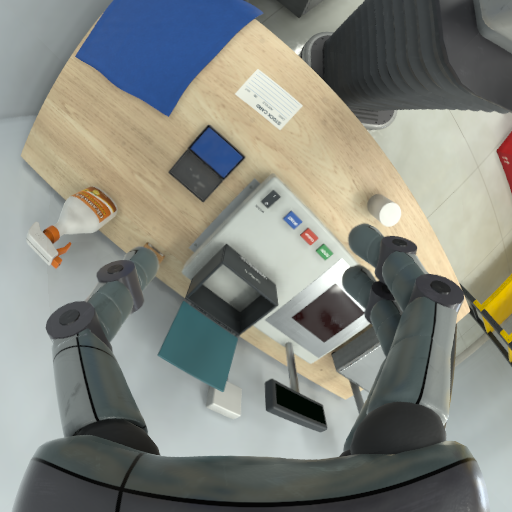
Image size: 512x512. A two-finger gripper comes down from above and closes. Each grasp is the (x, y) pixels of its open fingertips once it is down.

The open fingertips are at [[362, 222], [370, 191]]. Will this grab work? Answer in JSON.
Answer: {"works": false, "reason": "misses"}

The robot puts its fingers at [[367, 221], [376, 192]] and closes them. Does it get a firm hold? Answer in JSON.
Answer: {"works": false, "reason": "slips"}

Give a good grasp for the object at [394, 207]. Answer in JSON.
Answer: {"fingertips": [[375, 223], [393, 197]]}

